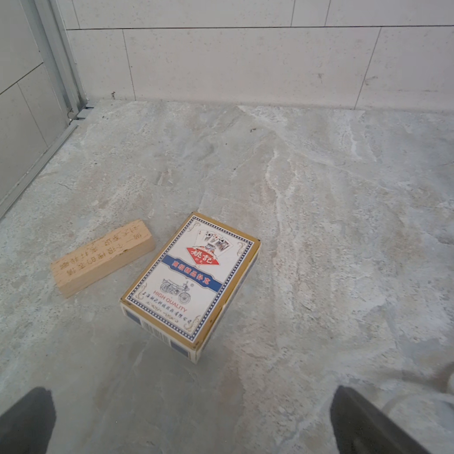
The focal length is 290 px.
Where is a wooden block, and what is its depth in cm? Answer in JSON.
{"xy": [102, 256], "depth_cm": 21.9}
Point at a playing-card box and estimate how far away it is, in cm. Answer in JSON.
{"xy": [191, 286], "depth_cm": 19.0}
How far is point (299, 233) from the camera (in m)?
0.229
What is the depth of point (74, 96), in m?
0.413
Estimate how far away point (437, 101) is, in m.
0.346
